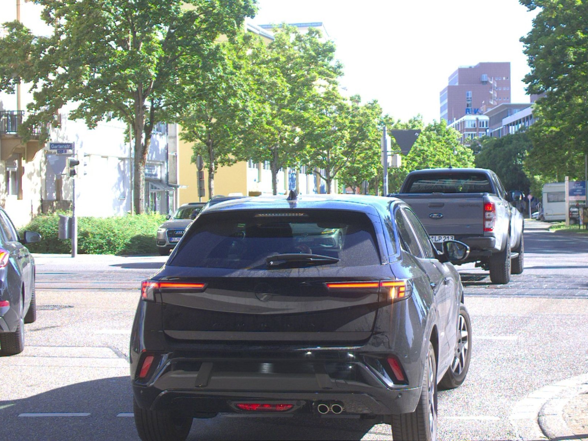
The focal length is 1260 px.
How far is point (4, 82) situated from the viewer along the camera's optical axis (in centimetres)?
4983

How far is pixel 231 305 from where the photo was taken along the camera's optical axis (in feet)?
22.5

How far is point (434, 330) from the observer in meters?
6.84

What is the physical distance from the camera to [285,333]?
673 cm

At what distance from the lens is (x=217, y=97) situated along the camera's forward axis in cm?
5032

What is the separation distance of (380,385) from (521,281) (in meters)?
14.1

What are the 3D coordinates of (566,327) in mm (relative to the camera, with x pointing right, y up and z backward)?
(2965, -1161, -13693)

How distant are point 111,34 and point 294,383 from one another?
3739cm

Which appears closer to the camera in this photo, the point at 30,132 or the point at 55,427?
the point at 55,427

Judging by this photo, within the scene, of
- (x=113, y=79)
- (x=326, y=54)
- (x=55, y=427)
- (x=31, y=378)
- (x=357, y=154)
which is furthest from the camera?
(x=357, y=154)

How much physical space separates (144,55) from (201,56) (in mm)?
5228

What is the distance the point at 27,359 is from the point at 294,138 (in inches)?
2301

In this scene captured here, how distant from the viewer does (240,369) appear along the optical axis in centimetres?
679

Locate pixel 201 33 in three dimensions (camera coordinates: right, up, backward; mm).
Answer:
(-3512, 7077, -47916)

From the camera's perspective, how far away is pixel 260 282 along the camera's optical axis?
6.83 m

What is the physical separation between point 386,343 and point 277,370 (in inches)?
23.8

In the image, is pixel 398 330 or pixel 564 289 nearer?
pixel 398 330

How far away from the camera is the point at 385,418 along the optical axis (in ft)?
22.0

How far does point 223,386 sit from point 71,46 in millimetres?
39993

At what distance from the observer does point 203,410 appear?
6.75m

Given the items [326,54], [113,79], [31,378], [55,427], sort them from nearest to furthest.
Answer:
[55,427] < [31,378] < [113,79] < [326,54]

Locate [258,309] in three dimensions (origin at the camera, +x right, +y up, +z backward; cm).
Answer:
(-19, -48, -678)

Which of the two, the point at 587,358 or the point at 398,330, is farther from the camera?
the point at 587,358
